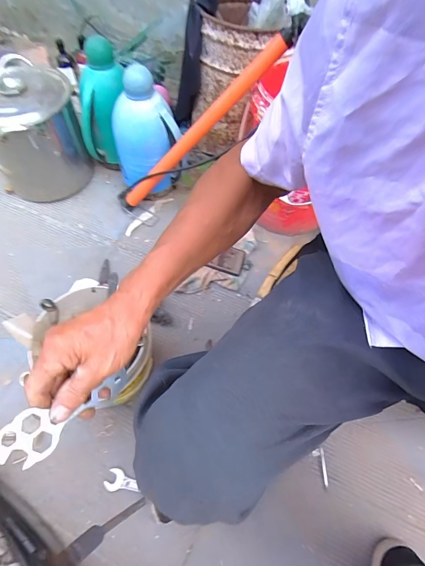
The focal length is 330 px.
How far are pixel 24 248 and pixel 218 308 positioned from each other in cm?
55.6

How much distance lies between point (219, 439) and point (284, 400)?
6.1cm

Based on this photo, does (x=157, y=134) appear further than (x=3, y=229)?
No

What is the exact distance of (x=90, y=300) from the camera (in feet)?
2.10

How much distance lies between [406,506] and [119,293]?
2.341ft

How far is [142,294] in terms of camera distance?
0.31 metres

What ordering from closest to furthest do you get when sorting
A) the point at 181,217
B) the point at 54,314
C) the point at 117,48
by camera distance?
the point at 181,217, the point at 54,314, the point at 117,48

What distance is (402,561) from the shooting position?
1.730 feet

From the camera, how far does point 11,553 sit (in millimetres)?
352

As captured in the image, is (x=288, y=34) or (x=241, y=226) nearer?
(x=241, y=226)

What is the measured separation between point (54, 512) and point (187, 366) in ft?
1.66

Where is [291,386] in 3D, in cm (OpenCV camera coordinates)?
(6.3, 8.2, 26.7)

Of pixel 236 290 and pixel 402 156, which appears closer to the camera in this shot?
pixel 402 156

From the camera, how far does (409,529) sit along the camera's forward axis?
0.64m

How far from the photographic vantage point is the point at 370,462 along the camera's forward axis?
67.9 cm

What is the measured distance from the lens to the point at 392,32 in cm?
18.9

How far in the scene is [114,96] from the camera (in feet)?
2.76

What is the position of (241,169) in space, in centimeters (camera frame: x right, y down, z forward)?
(3.2, -12.9, 37.9)

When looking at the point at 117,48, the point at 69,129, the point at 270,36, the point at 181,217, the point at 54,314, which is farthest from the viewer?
the point at 117,48

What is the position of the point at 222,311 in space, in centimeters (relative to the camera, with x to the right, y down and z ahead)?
(2.4, 7.2, 82.2)

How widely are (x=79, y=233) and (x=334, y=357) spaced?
819 mm

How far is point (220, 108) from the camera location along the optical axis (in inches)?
28.61

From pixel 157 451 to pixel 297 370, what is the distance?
125 millimetres
